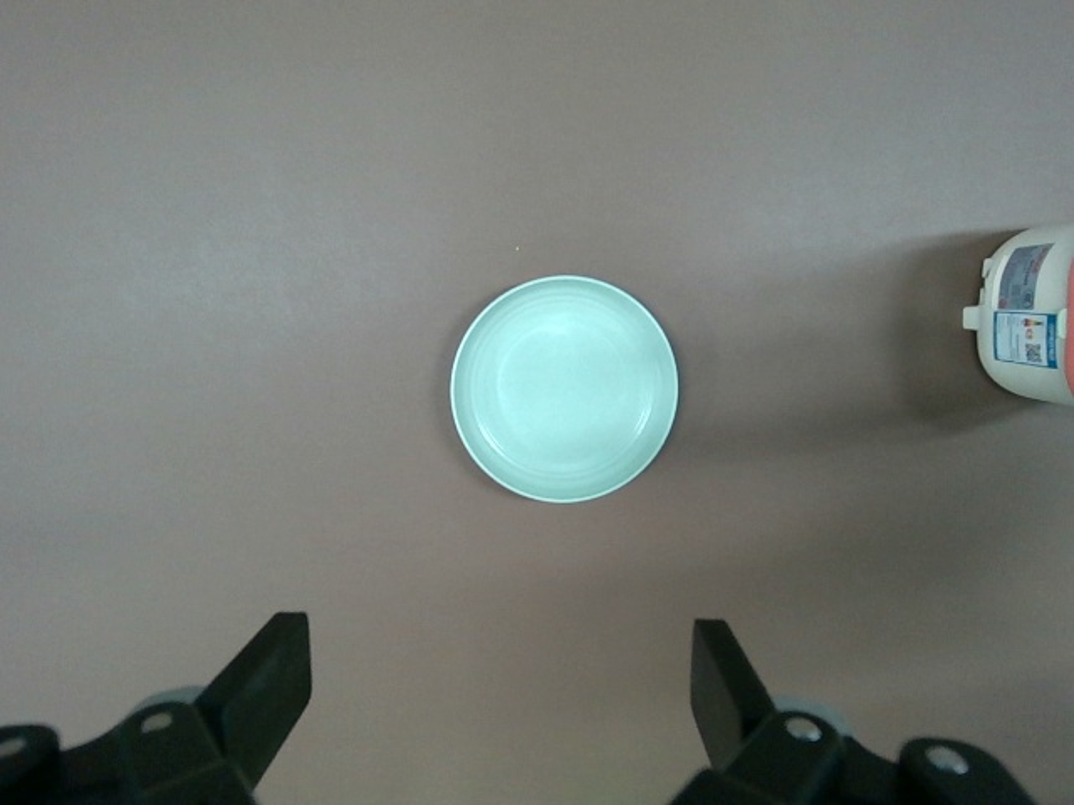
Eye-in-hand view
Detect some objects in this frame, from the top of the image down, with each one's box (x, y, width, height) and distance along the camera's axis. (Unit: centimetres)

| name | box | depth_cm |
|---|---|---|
| white plastic container | [963, 225, 111, 181] | 48.0 |
| light turquoise plate | [451, 277, 227, 226] | 54.6 |

